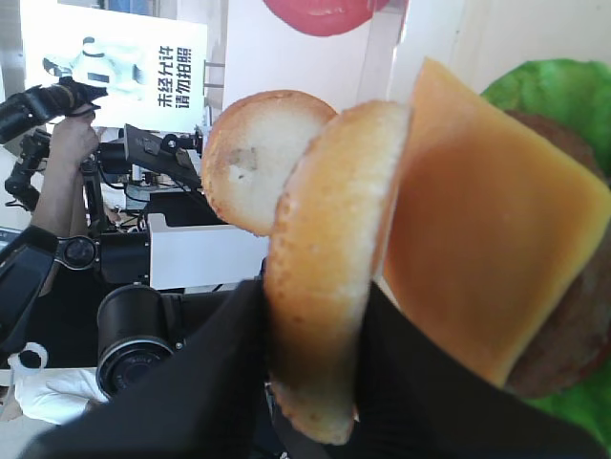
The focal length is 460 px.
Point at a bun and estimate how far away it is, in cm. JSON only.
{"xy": [262, 134], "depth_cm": 27.3}
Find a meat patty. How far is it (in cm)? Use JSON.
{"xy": [574, 337], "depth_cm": 11.6}
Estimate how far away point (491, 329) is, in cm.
13.1
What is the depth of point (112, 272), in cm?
88.3
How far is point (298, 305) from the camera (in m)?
0.100
